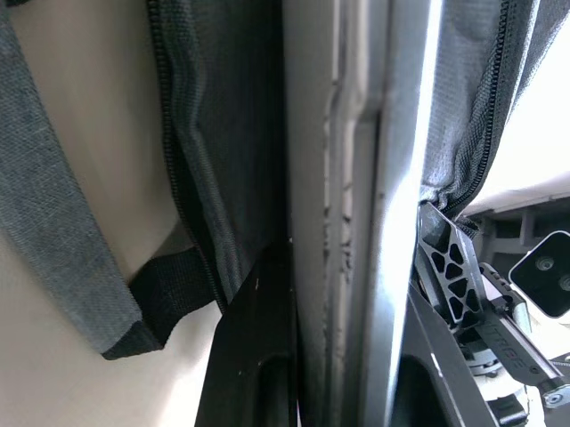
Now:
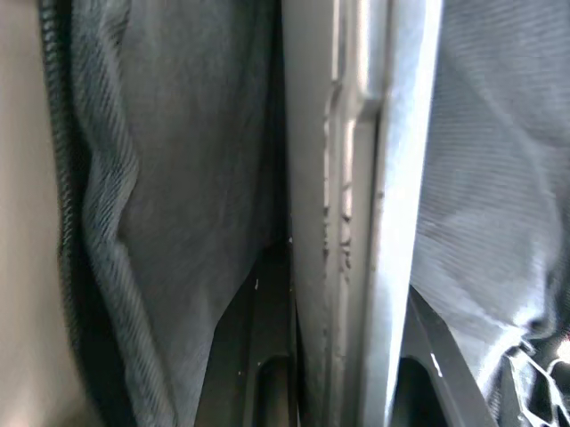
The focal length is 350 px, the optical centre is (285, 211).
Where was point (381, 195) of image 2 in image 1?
moved
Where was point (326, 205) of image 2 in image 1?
moved
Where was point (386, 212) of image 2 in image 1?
moved
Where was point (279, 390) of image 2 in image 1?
on the gripper
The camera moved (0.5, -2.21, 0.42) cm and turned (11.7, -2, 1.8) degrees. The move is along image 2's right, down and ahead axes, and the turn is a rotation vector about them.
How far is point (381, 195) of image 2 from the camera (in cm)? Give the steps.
Same point in image 1: it moved, so can't triangulate
Depth ≈ 5.0 cm
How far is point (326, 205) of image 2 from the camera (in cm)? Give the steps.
Same point in image 1: it moved, so can't triangulate
Depth ≈ 5.3 cm
